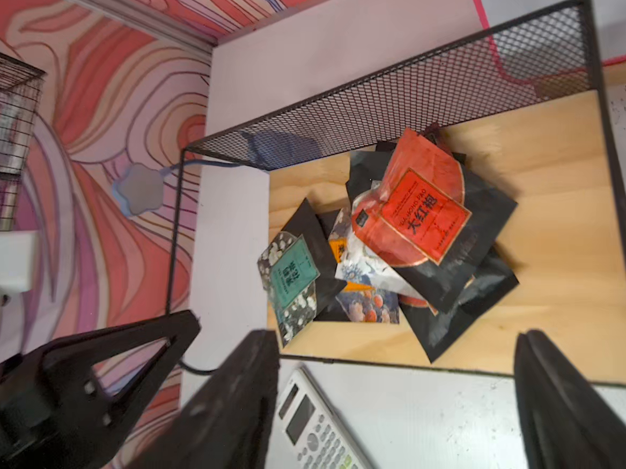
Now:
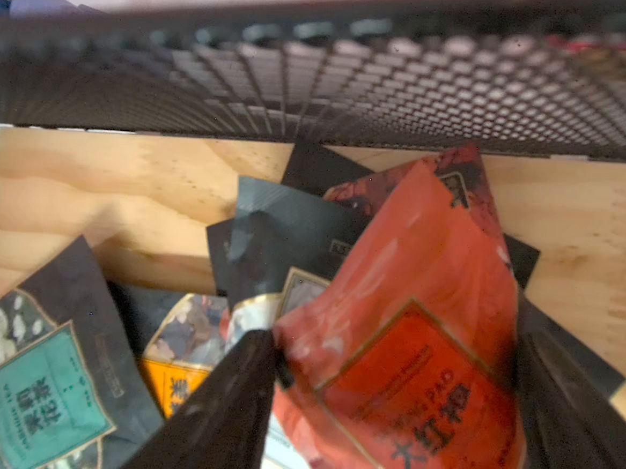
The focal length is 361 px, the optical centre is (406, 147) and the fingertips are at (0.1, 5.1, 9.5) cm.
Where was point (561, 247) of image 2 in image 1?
[478, 153]
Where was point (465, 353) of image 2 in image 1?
[429, 183]
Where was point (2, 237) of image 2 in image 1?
[272, 215]
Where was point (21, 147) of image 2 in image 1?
[278, 177]
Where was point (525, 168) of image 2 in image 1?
[460, 127]
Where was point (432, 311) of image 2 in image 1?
[415, 169]
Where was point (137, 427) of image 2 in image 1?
[327, 271]
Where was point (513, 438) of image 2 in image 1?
[457, 216]
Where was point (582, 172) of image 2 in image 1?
[481, 123]
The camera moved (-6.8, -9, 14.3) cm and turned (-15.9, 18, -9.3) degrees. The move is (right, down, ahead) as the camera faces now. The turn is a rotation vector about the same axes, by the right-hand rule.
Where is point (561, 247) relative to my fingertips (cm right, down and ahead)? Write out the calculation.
Match in image 1: (478, 153)
Lens distortion: small
Without the rotation = (478, 153) rotated by (15.9, -18, 9.3) degrees = (370, 53)
Disparity in y = 53 − 247 = -194 px
Pixels from centre = 53 − 147 = -94 px
Depth = (focal length × move down − pixels from centre × move ahead) ÷ disparity = (361 × (-9) − (-94) × 14.3) ÷ (-194) = (-3249 − (-1344.2)) ÷ (-194) = -1904.8 ÷ (-194) = 9.8 cm
Right of the camera = (x − centre x) × depth ÷ focal length = (561 − 406) × 9.8 ÷ 361 = 4.2 cm
Down from the camera = (y − centre y) × depth ÷ focal length = (247 − 147) × 9.8 ÷ 361 = 2.7 cm
Offset = (right, down, depth) − fingertips = (4.2, 2.7, 9.8) − (0.1, 5.1, 9.5) = (4.1, -2.4, 0.3) cm
If I closed now, would that point be between the fingertips? no
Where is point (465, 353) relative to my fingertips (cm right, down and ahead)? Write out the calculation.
Match in image 1: (429, 183)
Lens distortion: small
Without the rotation = (429, 183) rotated by (15.9, -18, 9.3) degrees = (315, 75)
Disparity in y = 75 − 353 = -278 px
Pixels from centre = 75 − 147 = -72 px
Depth = (focal length × move down − pixels from centre × move ahead) ÷ disparity = (361 × (-9) − (-72) × 14.3) ÷ (-278) = (-3249 − (-1029.6)) ÷ (-278) = -2219.4 ÷ (-278) = 8.0 cm
Right of the camera ≈ 1.3 cm
Down from the camera ≈ 4.3 cm
Offset = (right, down, depth) − fingertips = (1.3, 4.3, 8.0) − (0.1, 5.1, 9.5) = (1.2, -0.8, -1.5) cm
If I closed now, would that point be between the fingertips? maybe
